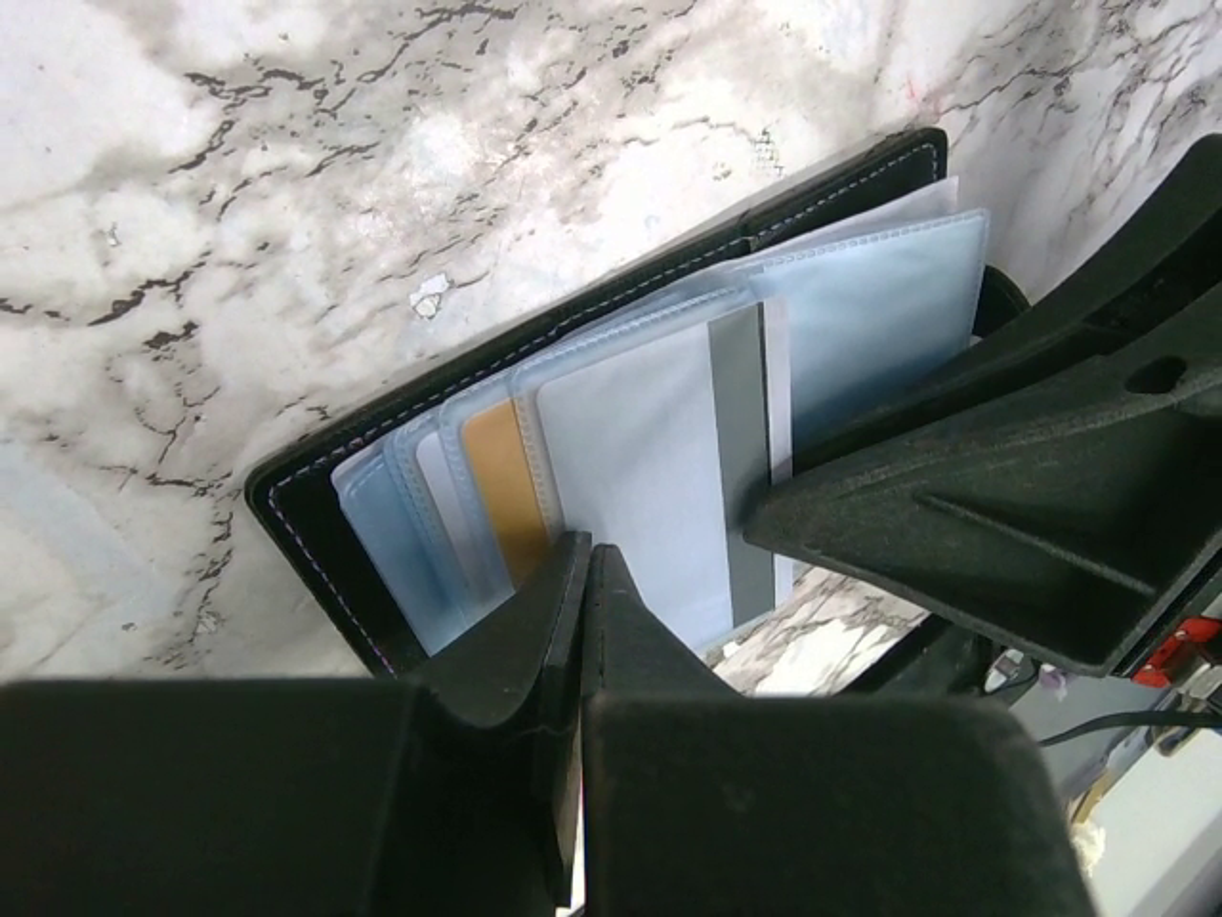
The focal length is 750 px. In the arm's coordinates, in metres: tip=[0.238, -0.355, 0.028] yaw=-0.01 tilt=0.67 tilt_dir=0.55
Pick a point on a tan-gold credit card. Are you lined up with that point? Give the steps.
Tan-gold credit card: pixel (493, 447)
Where the gripper would land, going straight down: (549, 528)
Gap right in the image ≈ -0.015 m
Gap up in the image ≈ 0.028 m
Image right, in the arm's axes = (cos(yaw), sin(yaw)) = (cos(-0.01), sin(-0.01)) = (1.000, -0.010)
Image up, in the arm's axes = (-sin(yaw), cos(yaw)) = (0.010, 1.000)
Move = gap right × image right + gap up × image up = -0.015 × (1.000, -0.010) + 0.028 × (0.010, 1.000) = (-0.015, 0.028) m
Goal = tip + move = (0.238, -0.355) + (-0.015, 0.028) = (0.223, -0.327) m
Distance to move = √((-0.015)² + 0.028²) = 0.032 m
Lined up (within 0.02 m)? 0.032 ≥ 0.02, so no
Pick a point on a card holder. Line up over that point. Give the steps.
Card holder: pixel (291, 495)
Where the gripper would land, going straight down: (549, 528)
Gap right in the image ≈ -0.048 m
Gap up in the image ≈ 0.027 m
Image right, in the arm's axes = (cos(yaw), sin(yaw)) = (cos(-0.01), sin(-0.01)) = (1.000, -0.010)
Image up, in the arm's axes = (-sin(yaw), cos(yaw)) = (0.010, 1.000)
Move = gap right × image right + gap up × image up = -0.048 × (1.000, -0.010) + 0.027 × (0.010, 1.000) = (-0.048, 0.027) m
Goal = tip + move = (0.238, -0.355) + (-0.048, 0.027) = (0.190, -0.328) m
Distance to move = √((-0.048)² + 0.027²) = 0.055 m
Lined up before moving (within 0.02 m)? 0.055 ≥ 0.02, so no
